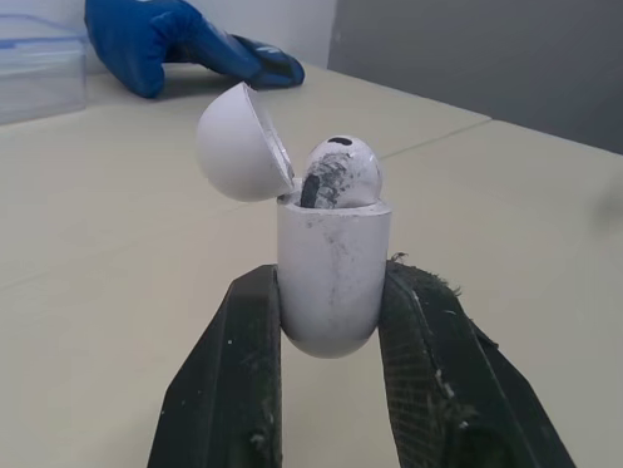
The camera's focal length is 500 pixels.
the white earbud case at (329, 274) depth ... 0.08 m
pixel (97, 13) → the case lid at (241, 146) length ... 0.63 m
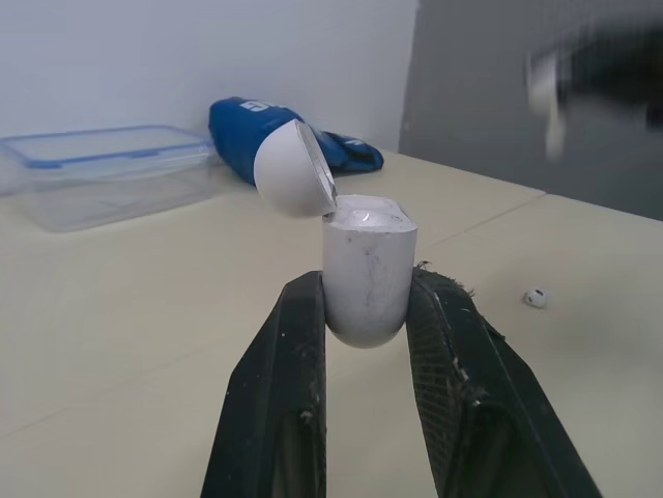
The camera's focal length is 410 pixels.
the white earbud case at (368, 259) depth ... 0.08 m
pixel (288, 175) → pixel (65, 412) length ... 0.22 m
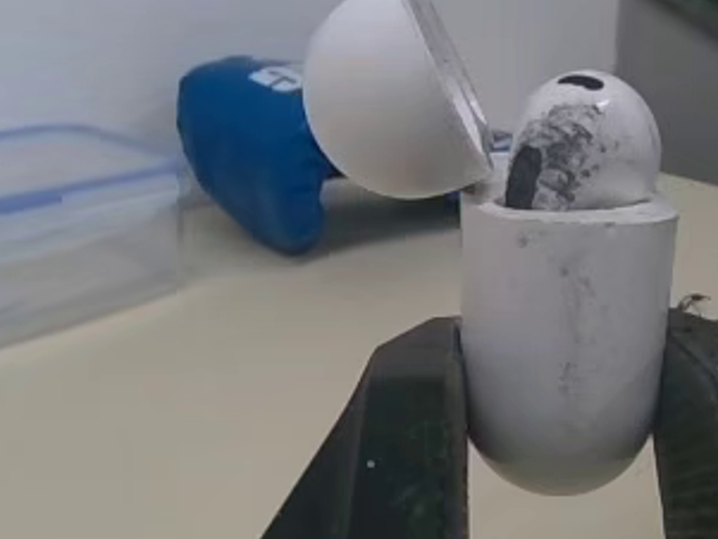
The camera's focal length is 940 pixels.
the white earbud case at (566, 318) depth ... 0.08 m
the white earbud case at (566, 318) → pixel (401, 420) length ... 0.02 m
